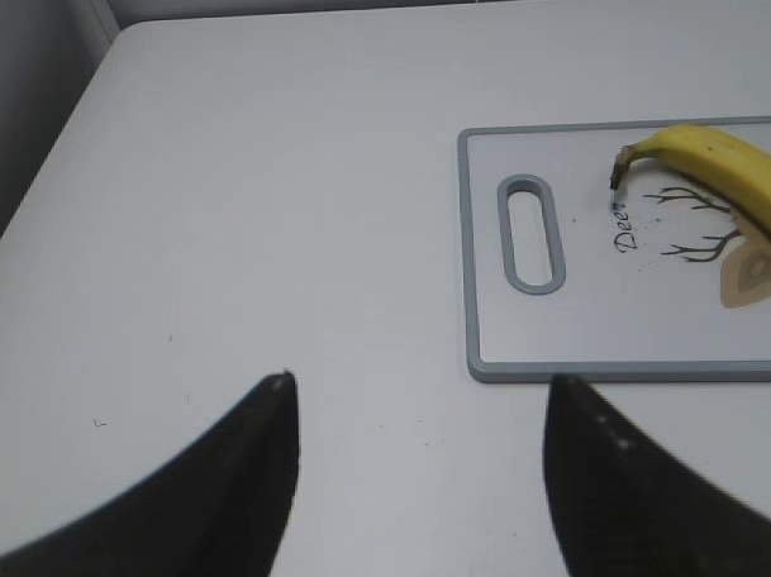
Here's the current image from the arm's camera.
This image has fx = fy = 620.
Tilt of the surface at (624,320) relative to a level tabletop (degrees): 0
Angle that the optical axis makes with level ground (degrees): 53
